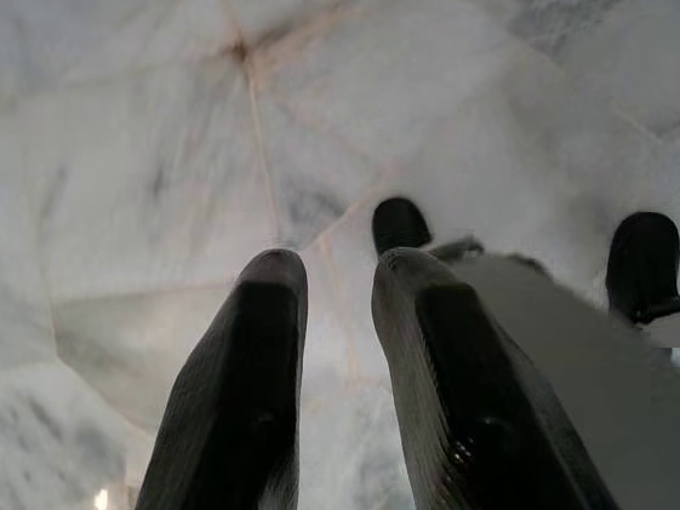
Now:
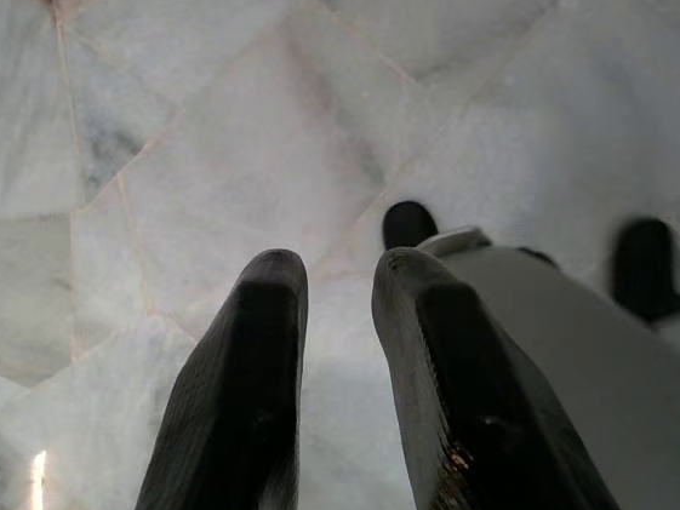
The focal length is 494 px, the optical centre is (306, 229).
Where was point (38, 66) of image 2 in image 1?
[228, 127]
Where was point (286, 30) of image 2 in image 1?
[507, 86]
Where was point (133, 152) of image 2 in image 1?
[337, 213]
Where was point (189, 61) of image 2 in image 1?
[398, 119]
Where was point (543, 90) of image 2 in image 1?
out of view
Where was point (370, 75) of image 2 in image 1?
[603, 131]
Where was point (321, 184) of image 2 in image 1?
[549, 246]
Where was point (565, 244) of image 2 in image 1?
out of view
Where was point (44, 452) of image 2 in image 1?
out of view
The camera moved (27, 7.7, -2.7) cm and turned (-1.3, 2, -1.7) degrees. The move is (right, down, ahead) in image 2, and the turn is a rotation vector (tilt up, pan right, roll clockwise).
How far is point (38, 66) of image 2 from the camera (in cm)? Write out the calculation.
Same point in image 1: (228, 127)
Lens distortion: small
Without the rotation = (228, 127) rotated by (1.3, -2, 1.7) degrees = (213, 112)
Shift in x = 213 - 38 = 175 px
Pixels from centre = 213 - 306 = -93 px
Depth = (focal length × move right - pixels from centre × move ahead) / shift = (494 × 27 - (-93) × (-2.7)) / 175 = (13338 - 251.1) / 175 = 13086.9 / 175 = 74.8 cm
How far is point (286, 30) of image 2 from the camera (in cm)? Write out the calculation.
Same point in image 1: (507, 86)
Lens distortion: small
Without the rotation = (507, 86) rotated by (1.3, -2, 1.7) degrees = (493, 82)
Shift in x = 493 - 286 = 207 px
Pixels from centre = 493 - 306 = 187 px
Depth = (focal length × move right - pixels from centre × move ahead) / shift = (494 × 27 - 187 × (-2.7)) / 207 = (13338 - (-504.9)) / 207 = 13842.9 / 207 = 66.9 cm
